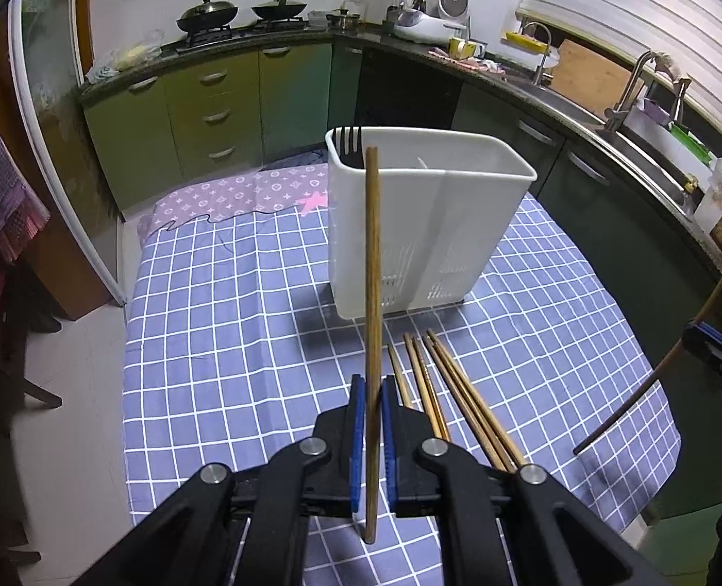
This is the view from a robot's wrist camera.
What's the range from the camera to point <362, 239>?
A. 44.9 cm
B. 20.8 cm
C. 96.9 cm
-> B
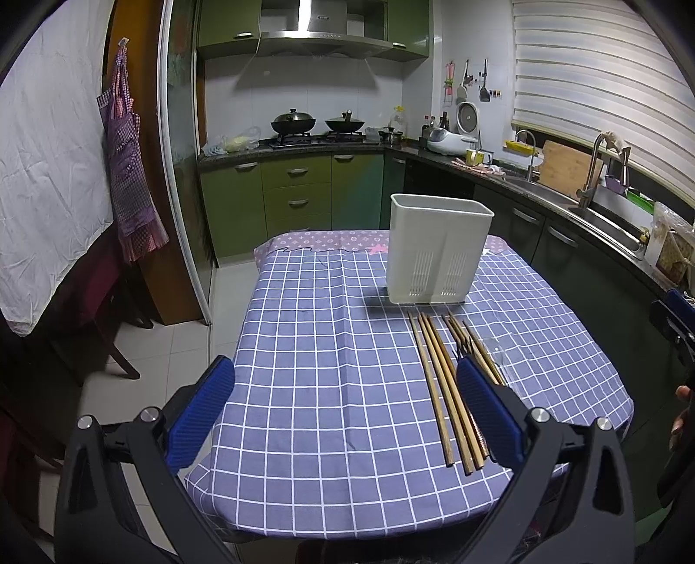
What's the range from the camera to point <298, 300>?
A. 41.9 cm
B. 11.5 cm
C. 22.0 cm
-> A
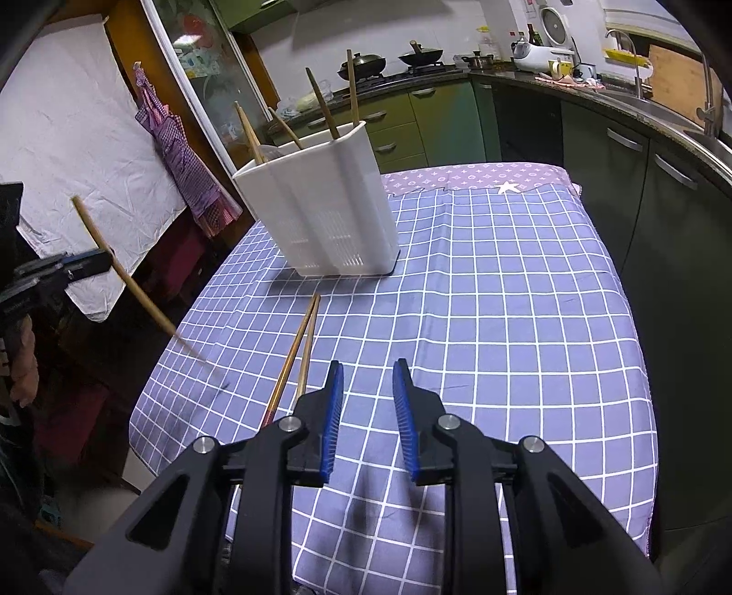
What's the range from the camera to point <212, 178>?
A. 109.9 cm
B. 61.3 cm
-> A
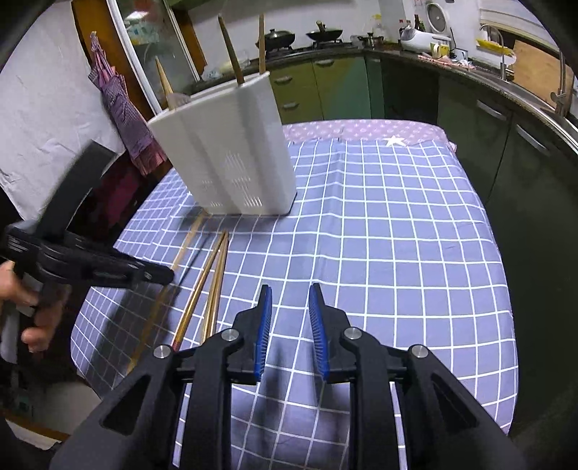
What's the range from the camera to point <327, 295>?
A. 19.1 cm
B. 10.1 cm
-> A
